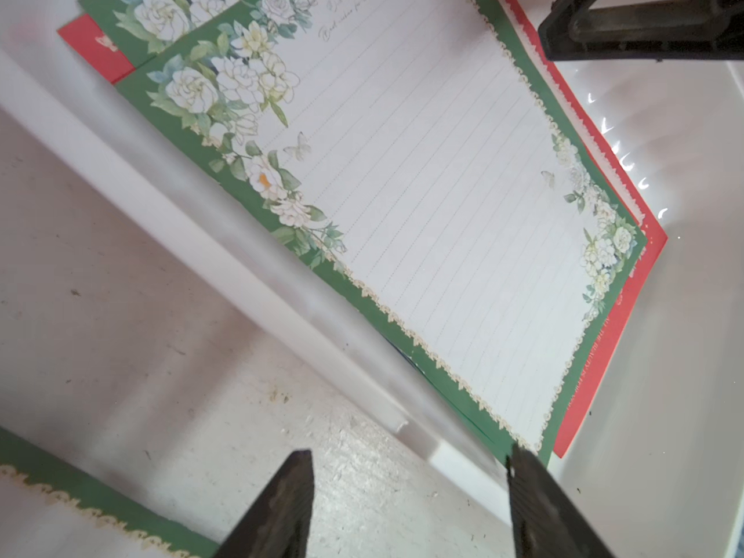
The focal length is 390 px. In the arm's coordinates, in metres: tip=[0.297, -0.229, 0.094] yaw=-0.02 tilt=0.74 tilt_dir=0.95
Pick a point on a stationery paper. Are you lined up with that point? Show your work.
Stationery paper: at (362, 101)
Spot straight below the gripper: (321, 402)
Gap right in the picture ≈ 0.014 m
Gap up in the picture ≈ 0.128 m
Picture right, in the arm's axes = (cos(yaw), sin(yaw)) = (cos(-0.02), sin(-0.02)) = (1.000, -0.020)
Picture up, in the arm's axes = (-sin(yaw), cos(yaw)) = (0.020, 1.000)
Move = gap right * picture right + gap up * picture up = 0.014 * (1.000, -0.020) + 0.128 * (0.020, 1.000) = (0.017, 0.128) m
Target = tip + move = (0.297, -0.229) + (0.017, 0.128) = (0.314, -0.101) m
Distance to move = sqrt(0.017^2 + 0.128^2) = 0.129 m
Lined up (within 0.02 m)? 0.129 >= 0.02, so no
